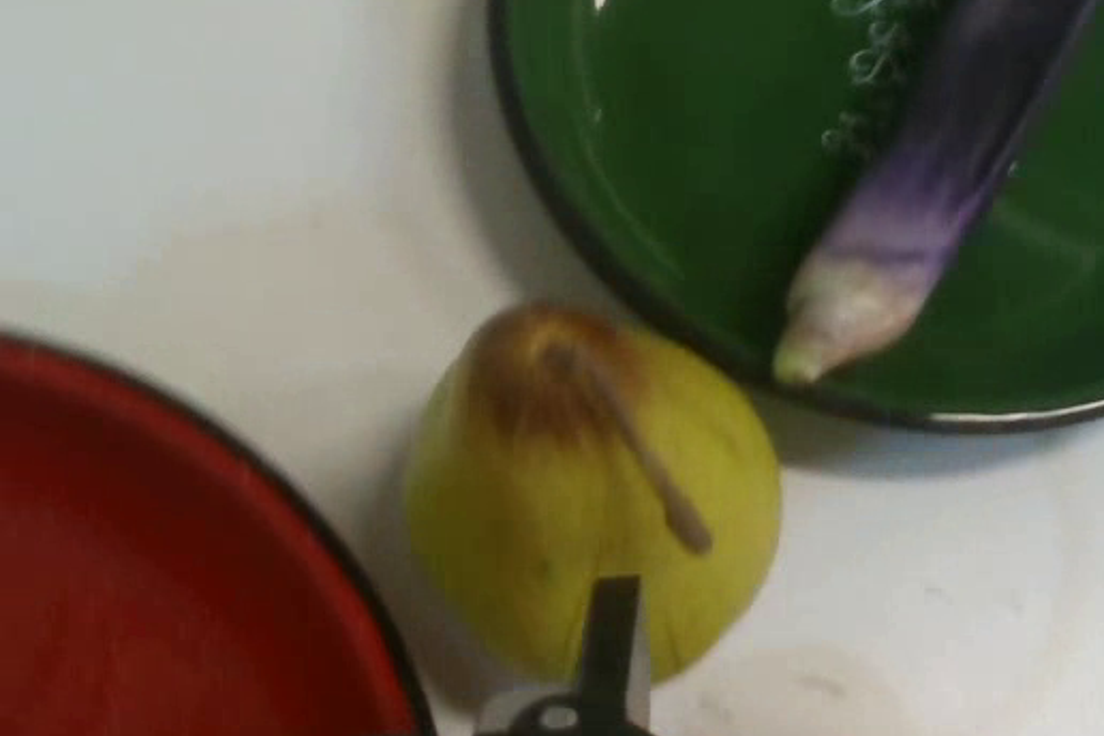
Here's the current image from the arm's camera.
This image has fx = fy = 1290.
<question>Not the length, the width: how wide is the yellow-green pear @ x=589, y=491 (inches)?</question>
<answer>2.9 inches</answer>
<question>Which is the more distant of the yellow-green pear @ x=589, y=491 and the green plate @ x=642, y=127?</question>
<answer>the green plate</answer>
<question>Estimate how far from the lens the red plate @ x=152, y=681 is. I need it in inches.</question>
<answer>10.9 inches</answer>
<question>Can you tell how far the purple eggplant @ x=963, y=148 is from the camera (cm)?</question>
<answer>31.2 centimetres</answer>
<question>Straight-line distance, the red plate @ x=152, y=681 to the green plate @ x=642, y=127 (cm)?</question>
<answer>17.7 centimetres</answer>
